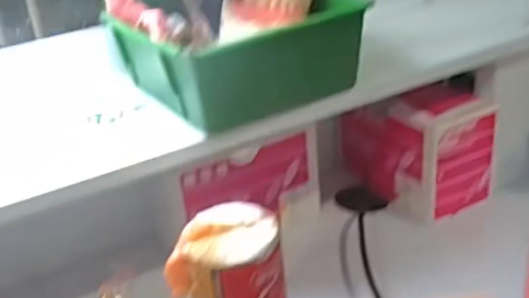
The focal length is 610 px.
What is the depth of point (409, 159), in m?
0.578
